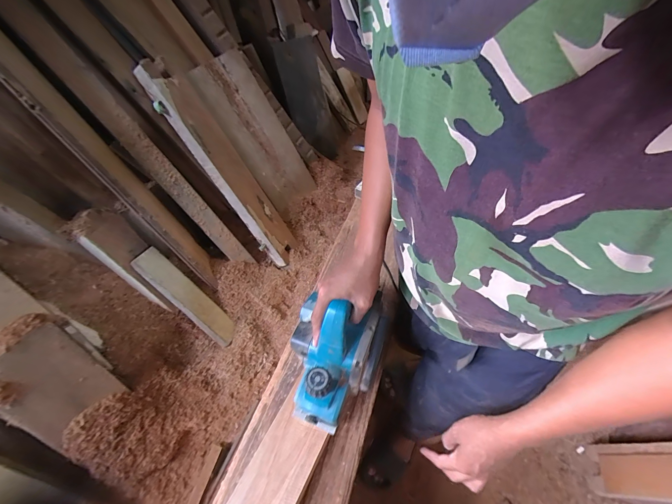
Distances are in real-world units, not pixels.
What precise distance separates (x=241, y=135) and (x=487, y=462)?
1202 millimetres

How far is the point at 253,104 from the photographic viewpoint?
1186 millimetres

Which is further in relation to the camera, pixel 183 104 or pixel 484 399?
pixel 183 104

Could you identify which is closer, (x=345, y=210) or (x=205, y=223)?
(x=205, y=223)

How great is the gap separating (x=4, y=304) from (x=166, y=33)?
3.053 ft

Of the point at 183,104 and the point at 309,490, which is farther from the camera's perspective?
the point at 183,104

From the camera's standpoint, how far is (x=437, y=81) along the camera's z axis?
21.4 centimetres

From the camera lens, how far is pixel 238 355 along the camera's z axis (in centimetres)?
107.2

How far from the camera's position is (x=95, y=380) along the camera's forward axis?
86.5 centimetres

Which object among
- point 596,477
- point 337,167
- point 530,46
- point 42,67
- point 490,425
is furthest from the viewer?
point 337,167

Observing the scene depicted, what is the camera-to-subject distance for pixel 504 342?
415 millimetres

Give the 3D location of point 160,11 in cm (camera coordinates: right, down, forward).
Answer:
(-55.4, -76.0, 93.9)

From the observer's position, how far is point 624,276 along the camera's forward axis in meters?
0.196

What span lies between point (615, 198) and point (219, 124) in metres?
1.161

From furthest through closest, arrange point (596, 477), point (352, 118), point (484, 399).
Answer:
point (352, 118)
point (596, 477)
point (484, 399)

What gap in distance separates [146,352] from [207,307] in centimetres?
23.6

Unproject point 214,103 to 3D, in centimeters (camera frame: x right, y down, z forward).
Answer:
(-43.6, -53.4, 106.8)

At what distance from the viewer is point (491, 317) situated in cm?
34.0

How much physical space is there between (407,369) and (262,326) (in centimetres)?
60.5

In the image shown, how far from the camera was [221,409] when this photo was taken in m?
1.011

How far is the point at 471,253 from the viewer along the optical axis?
0.285 m

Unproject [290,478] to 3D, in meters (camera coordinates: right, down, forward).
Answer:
(-0.068, 0.341, 0.448)

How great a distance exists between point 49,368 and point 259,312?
59.8 cm
